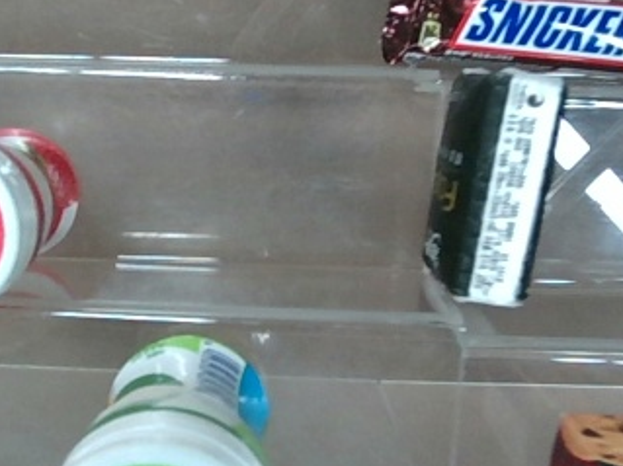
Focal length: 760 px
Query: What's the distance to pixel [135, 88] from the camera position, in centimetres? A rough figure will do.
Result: Approximately 29 centimetres.
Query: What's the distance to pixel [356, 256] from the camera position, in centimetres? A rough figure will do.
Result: Approximately 31 centimetres.
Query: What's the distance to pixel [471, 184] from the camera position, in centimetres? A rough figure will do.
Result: Approximately 25 centimetres.
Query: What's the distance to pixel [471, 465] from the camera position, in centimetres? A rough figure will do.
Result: Approximately 26 centimetres.
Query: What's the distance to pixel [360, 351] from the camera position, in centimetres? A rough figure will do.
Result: Approximately 25 centimetres.
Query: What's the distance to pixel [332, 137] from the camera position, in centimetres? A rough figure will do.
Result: Approximately 30 centimetres.
